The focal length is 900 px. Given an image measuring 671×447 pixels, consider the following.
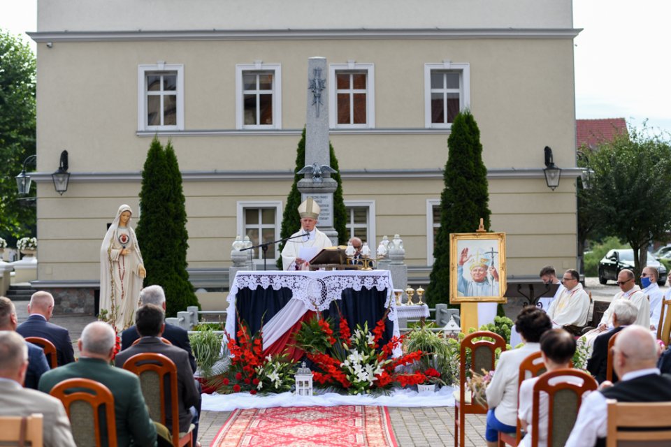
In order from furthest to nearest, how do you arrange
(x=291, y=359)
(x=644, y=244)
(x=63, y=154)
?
(x=644, y=244)
(x=63, y=154)
(x=291, y=359)

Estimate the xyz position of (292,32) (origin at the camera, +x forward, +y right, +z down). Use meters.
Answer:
(21.23, -1.02, -4.52)

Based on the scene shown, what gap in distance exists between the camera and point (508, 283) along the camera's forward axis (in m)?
21.0

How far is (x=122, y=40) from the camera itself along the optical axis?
21312mm

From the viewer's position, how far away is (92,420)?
15.5 feet

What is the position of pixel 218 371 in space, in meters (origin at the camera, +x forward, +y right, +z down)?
(10.70, -1.40, 1.77)

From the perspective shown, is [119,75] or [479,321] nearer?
[479,321]

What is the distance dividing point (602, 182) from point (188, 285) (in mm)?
12818

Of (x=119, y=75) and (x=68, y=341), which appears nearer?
(x=68, y=341)

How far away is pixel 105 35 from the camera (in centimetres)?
2120

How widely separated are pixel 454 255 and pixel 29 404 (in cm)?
994

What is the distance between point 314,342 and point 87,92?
1318cm

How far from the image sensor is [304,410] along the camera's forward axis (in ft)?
31.2

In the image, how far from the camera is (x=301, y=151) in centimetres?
1866

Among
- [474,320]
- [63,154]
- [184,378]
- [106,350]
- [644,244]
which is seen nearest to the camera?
[106,350]

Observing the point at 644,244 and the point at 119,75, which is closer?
the point at 119,75

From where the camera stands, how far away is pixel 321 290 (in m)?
10.4

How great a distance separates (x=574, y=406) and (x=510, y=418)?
97 centimetres

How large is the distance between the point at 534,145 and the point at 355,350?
41.3ft

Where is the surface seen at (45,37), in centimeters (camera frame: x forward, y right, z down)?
(2120, -684, -440)

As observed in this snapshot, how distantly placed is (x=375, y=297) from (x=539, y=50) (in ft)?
42.0

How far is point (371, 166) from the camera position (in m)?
21.2

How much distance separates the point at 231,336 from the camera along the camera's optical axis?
1051cm
